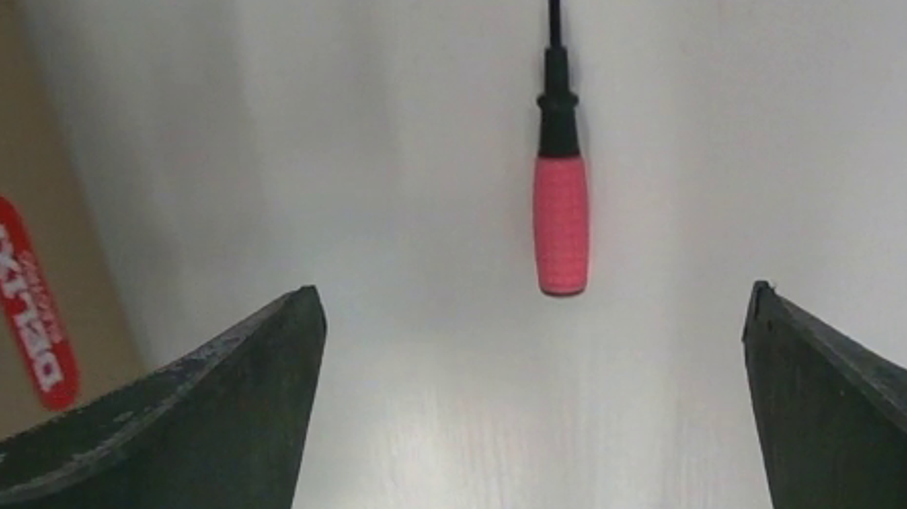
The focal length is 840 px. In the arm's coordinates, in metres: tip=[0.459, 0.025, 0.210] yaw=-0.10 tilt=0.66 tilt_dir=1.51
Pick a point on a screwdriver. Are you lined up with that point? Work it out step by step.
Screwdriver: pixel (560, 164)
Spot straight below the gripper: (549, 145)
Gap right in the picture ≈ 0.004 m
Gap up in the picture ≈ -0.008 m
Picture right, in the arm's axes = (cos(yaw), sin(yaw)) = (cos(-0.10), sin(-0.10)) = (0.995, -0.100)
Picture up, in the arm's axes = (-sin(yaw), cos(yaw)) = (0.100, 0.995)
Move = gap right * picture right + gap up * picture up = 0.004 * (0.995, -0.100) + (-0.008) * (0.100, 0.995) = (0.003, -0.008) m
New position = tip + move = (0.459, 0.025) + (0.003, -0.008) = (0.462, 0.017) m
Length of the move = sqrt(0.003^2 + (-0.008)^2) = 0.009 m
Lined up (within 0.02 m)? 0.009 < 0.02, so yes
